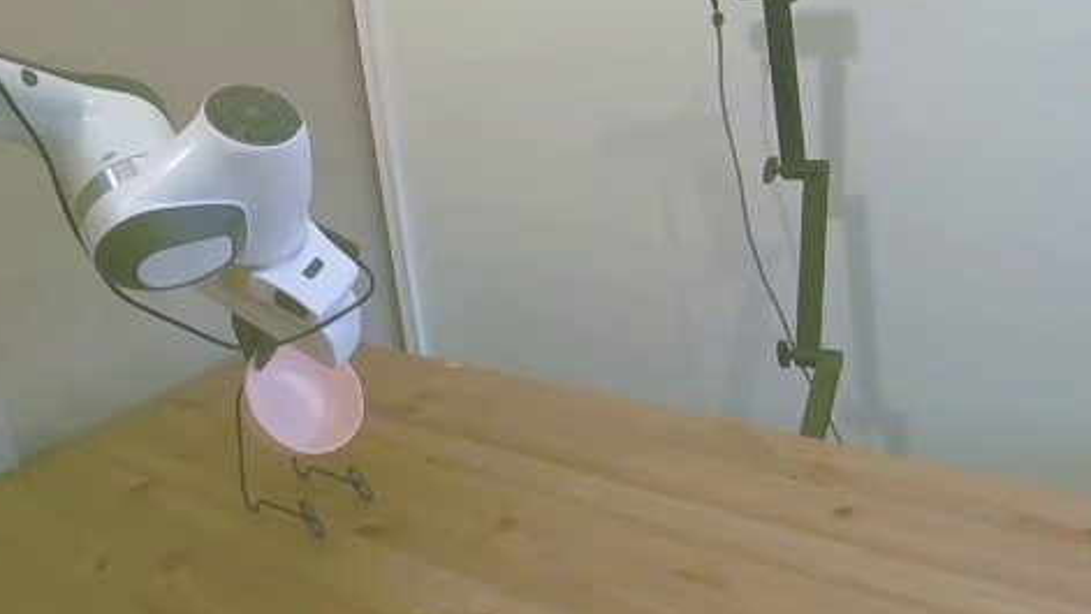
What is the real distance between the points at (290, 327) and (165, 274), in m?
0.170
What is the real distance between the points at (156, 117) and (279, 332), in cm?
22.7
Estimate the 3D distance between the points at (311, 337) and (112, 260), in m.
0.211
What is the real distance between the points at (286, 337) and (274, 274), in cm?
9.8
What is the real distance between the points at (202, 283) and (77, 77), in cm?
22.8
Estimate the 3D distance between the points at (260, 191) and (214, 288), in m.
0.197
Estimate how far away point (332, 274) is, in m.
0.759
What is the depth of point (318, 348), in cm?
80.0
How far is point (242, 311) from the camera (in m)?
0.827
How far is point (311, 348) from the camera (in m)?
0.807
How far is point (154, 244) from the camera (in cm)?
62.7
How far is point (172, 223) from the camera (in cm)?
63.1
